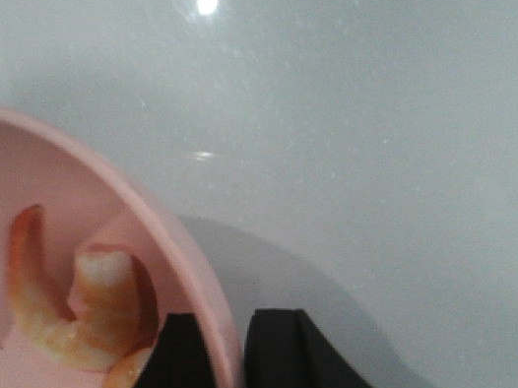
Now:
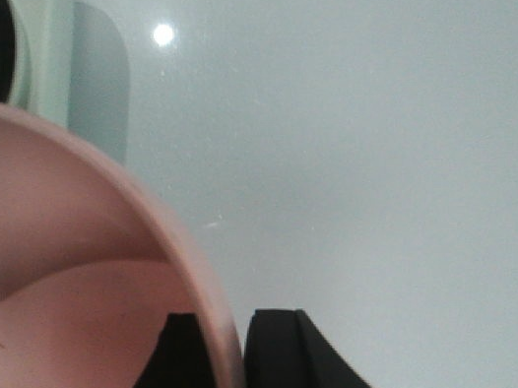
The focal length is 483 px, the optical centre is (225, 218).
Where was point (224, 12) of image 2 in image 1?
out of view
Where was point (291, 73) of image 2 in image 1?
out of view
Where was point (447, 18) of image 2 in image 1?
out of view
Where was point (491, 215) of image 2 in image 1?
out of view
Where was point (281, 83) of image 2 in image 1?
out of view
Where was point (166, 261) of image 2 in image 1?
moved
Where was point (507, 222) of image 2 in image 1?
out of view
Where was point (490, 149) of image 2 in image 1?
out of view
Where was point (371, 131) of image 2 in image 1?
out of view
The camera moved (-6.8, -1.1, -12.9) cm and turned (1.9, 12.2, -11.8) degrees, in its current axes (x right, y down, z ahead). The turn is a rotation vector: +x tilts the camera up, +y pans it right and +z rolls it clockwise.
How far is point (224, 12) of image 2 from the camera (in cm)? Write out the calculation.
Match in image 1: out of view, so can't triangulate
Estimated depth ≈ 28.5 cm
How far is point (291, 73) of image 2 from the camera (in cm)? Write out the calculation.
Match in image 1: out of view, so can't triangulate
Estimated depth ≈ 27.5 cm
